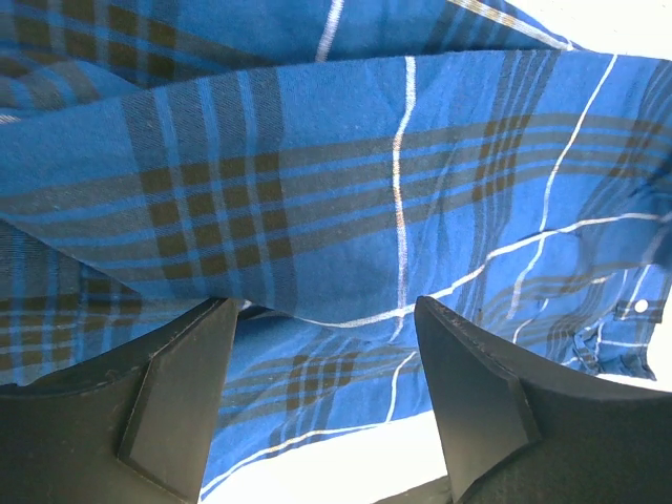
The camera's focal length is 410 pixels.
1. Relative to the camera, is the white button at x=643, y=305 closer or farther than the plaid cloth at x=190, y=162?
farther
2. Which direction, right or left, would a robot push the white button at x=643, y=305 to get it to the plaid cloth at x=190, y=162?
left
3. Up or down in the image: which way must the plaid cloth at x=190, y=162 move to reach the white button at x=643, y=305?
down
